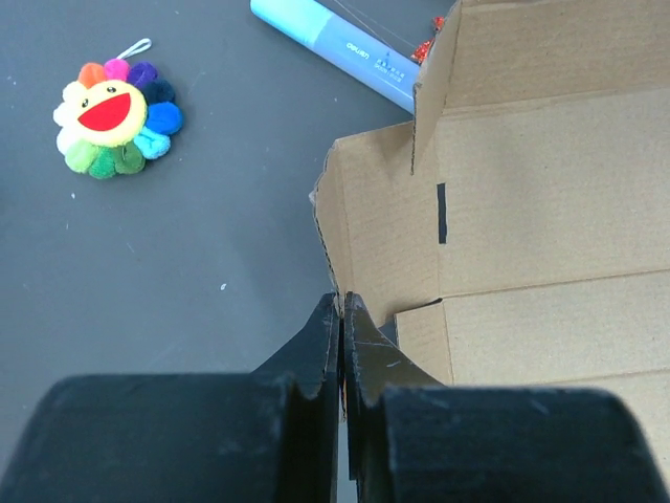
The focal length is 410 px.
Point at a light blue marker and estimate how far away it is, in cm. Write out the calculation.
Position in the image: (357, 52)
Opposite edges: (328, 61), (351, 25)
Span in the image = √((351 - 328)² + (61 - 25)²) = 43 px
True span ≈ 2.2 cm
Distance = focal length · true span / span in the image = 410 · 2.2 / 43 = 21.0 cm
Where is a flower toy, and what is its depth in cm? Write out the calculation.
Position in the image: (117, 115)
Opposite edges: (56, 142), (172, 92)
Span in the image = √((172 - 56)² + (142 - 92)²) = 126 px
True span ≈ 7.0 cm
Distance = focal length · true span / span in the image = 410 · 7.0 / 126 = 22.8 cm
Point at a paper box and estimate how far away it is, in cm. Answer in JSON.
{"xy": [498, 222], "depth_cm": 20.1}
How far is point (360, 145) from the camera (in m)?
0.154
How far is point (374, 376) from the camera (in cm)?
7.6
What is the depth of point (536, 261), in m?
0.202
